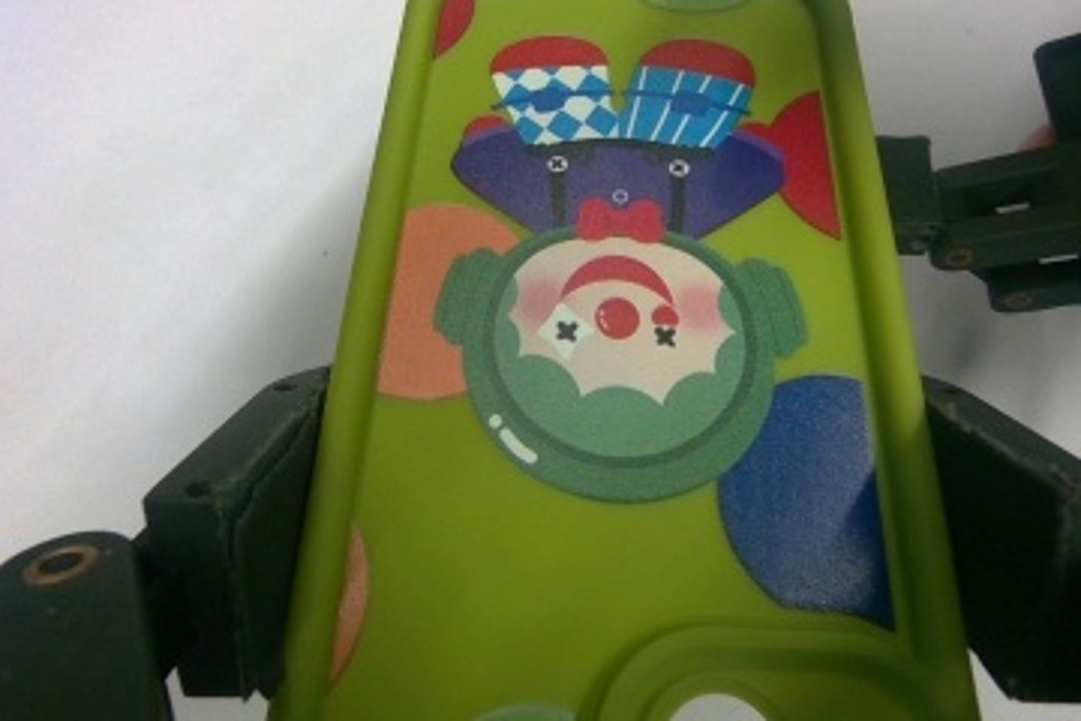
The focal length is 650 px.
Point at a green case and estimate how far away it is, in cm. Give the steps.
Pixel: (623, 533)
Edge pixels: (337, 360), (914, 360)
Apparent span = 914 - 337 = 577 px
True span ≈ 6.6 cm
Distance from the camera = focal length * true span / apparent span = 650 * 6.6 / 577 = 7.4 cm
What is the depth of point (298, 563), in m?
0.07
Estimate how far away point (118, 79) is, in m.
0.19
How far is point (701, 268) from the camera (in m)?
0.08
